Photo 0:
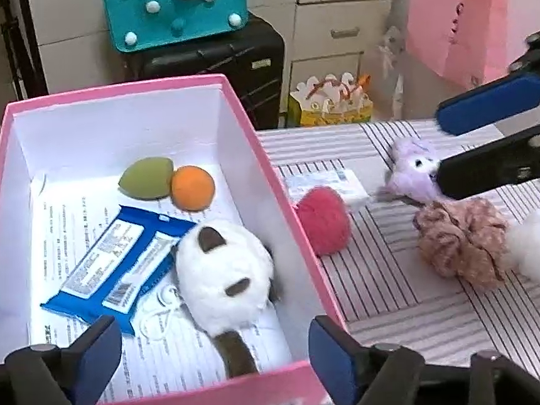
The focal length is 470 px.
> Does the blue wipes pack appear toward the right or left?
left
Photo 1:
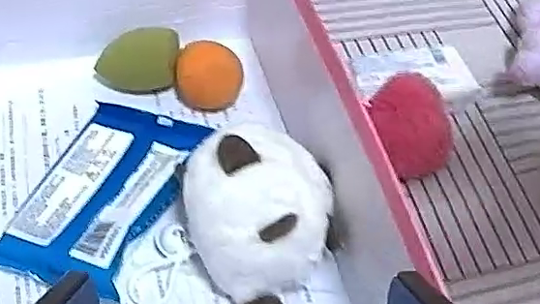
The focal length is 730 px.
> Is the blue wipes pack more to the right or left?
left
